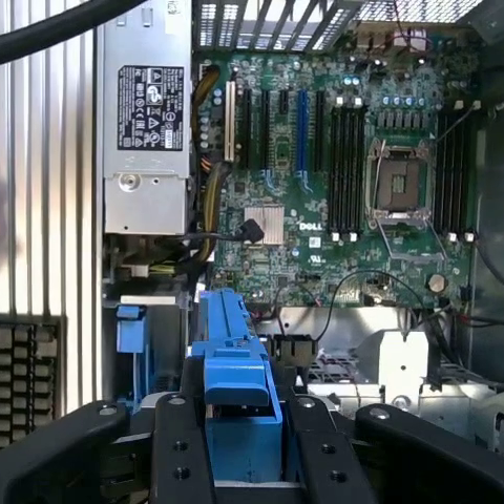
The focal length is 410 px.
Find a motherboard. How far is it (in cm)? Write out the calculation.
Pixel: (351, 144)
Edge pixels: (337, 53), (343, 305)
Span in pixels = sqrt((343 - 337)^2 + (305 - 53)^2) = 252 px
True span ≈ 28.9 cm
Depth = focal length * true span / span in pixels = 410 * 28.9 / 252 = 47.0 cm
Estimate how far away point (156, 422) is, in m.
0.097
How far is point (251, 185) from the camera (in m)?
0.472
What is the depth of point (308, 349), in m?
0.407
